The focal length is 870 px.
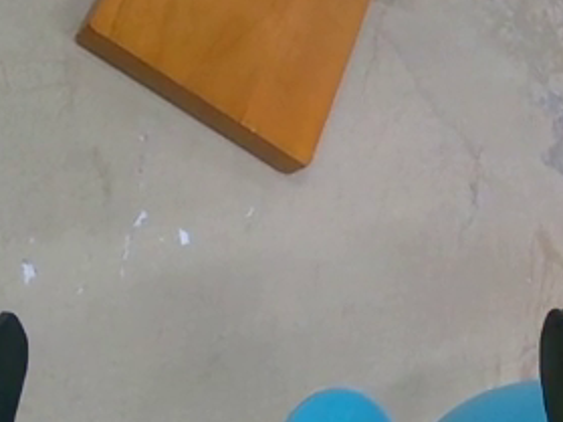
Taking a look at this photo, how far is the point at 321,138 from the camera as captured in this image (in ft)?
1.453

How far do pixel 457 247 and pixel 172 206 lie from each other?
173 mm

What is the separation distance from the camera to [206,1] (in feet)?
1.297

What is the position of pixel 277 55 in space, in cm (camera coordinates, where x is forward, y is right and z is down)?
(41.2, -0.1, -7.4)

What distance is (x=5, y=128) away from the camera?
356mm

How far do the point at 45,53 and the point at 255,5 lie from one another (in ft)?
0.332

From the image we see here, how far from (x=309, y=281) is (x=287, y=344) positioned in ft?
0.108

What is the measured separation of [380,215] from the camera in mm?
456

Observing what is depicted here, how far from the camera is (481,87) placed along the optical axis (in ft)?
1.690

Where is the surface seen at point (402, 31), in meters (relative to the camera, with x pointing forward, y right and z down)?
(0.488, 0.069, -0.102)

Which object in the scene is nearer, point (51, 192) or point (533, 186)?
point (51, 192)

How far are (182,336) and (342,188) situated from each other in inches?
4.59

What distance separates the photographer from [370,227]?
45.0cm

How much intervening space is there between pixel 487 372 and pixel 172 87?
9.23 inches

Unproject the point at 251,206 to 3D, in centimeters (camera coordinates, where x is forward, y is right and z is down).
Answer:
(41.3, -1.4, -0.2)

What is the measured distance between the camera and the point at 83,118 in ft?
1.234

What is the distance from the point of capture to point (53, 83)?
0.371 m

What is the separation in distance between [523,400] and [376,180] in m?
0.194

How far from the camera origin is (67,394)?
352 millimetres
